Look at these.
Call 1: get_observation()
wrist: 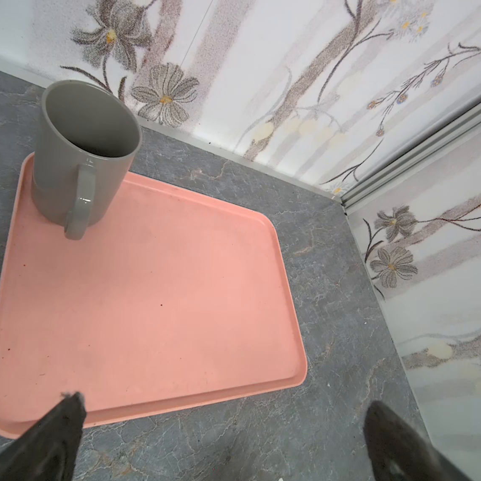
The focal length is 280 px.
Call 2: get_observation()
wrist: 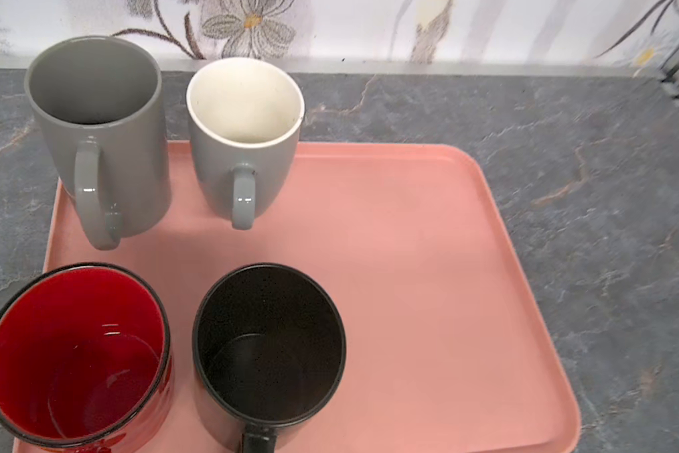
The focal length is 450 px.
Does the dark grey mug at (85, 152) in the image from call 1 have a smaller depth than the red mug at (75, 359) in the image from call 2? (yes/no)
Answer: yes
